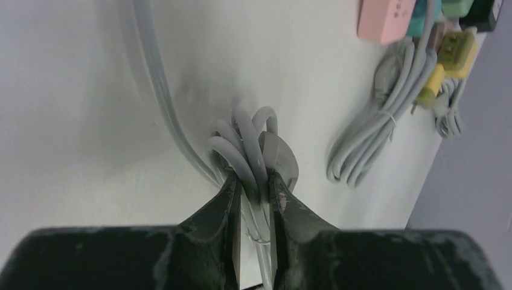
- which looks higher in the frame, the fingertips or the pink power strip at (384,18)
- The pink power strip at (384,18)
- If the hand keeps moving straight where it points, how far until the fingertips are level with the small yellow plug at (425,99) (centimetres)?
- 14.8 centimetres
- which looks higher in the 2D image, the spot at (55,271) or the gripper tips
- The gripper tips
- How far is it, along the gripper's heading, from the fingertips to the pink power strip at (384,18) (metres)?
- 0.139 metres
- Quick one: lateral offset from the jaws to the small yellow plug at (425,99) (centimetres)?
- Right: 19.4 centimetres
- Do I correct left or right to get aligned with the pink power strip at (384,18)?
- Right
